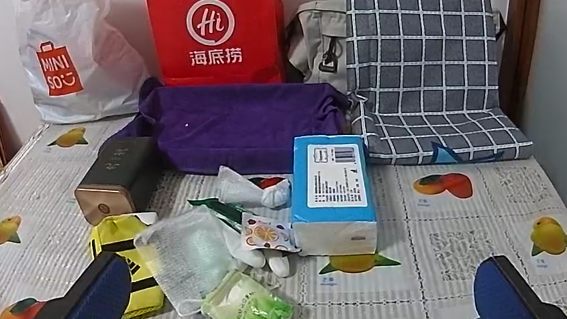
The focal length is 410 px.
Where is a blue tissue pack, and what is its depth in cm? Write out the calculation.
Location: (333, 214)
Endpoints: (292, 195), (372, 195)
Apparent size = 372 - 292 = 80 px
Actual size ≈ 8.7 cm
Distance = focal length × actual size / apparent size = 410 × 8.7 / 80 = 44.6 cm
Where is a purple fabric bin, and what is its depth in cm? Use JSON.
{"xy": [247, 129], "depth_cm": 66.8}
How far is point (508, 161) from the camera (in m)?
0.574
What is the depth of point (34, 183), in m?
0.570
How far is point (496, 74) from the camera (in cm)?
65.8
